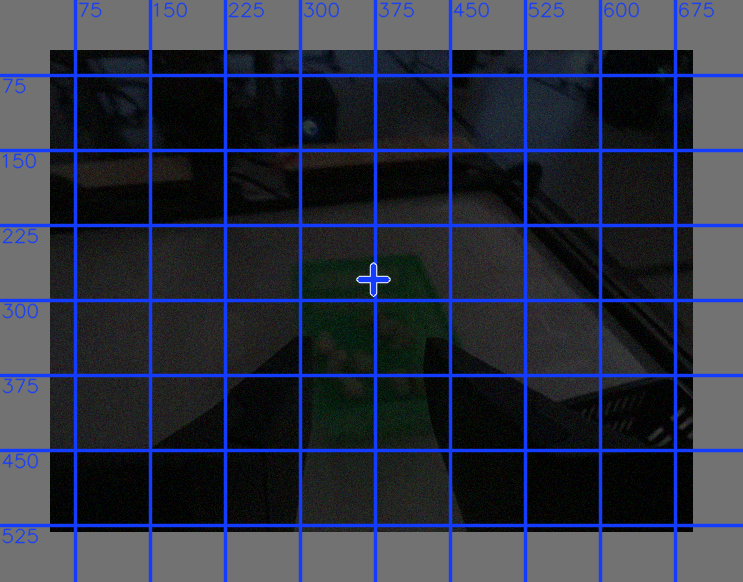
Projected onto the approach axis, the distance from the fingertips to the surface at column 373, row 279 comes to 27.2 cm.
